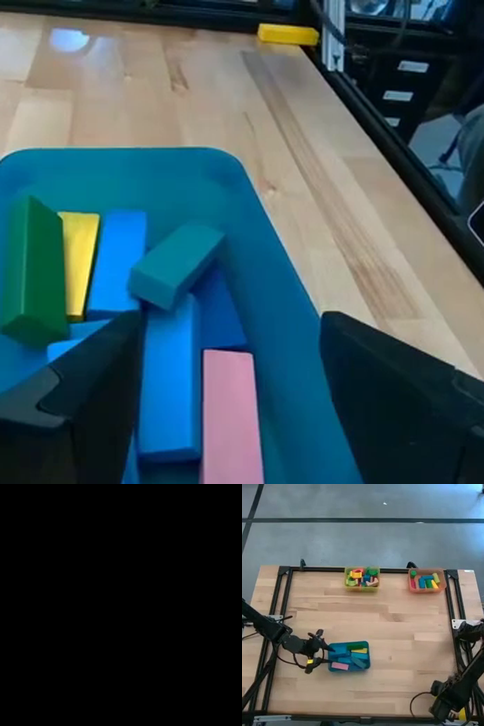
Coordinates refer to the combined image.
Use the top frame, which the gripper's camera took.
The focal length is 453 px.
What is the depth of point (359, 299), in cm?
28.0
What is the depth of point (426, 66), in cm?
64.4
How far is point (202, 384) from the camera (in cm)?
19.8
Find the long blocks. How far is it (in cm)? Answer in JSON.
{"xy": [172, 269], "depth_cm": 21.2}
